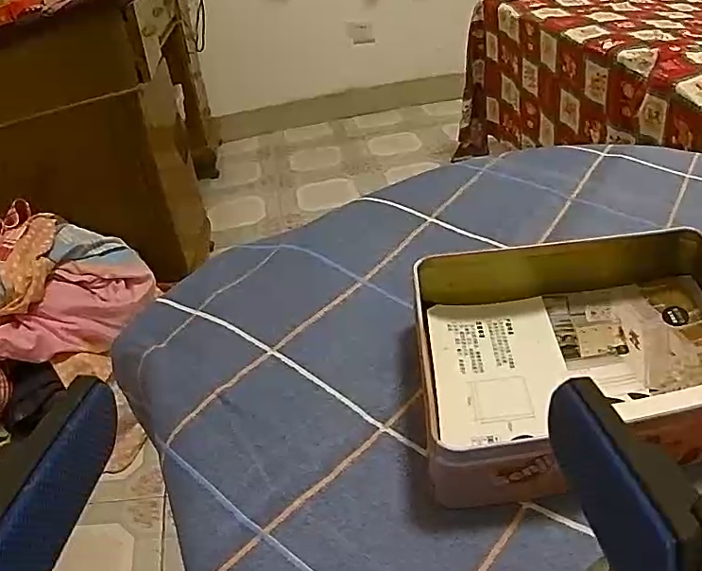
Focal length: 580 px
1. Estimate how far from the lens the spot at pixel (269, 358) is. Give it in m. Reply in plain English.
It's 0.36 meters away.
2. what is distance of the spot at pixel (297, 90) to the camera
Give it in m. Reply in plain English.
It's roughly 2.31 meters from the lens.
3. The spot at pixel (251, 320) further away than the spot at pixel (96, 230)?
No
4. Give the depth of the spot at pixel (268, 85) relative to the camera. Give it in m. Reply in plain English.
About 2.28 meters.
5. Relative to the camera, is the spot at pixel (190, 177) nearer than the spot at pixel (274, 353)?
No
6. How far off is the spot at pixel (269, 358) from the spot at pixel (190, 177), in m? Reply in plain English.
Approximately 1.21 meters.
7. Can you measure the spot at pixel (268, 85) to the spot at pixel (274, 353), in m? Reply in plain English.
approx 2.12 meters
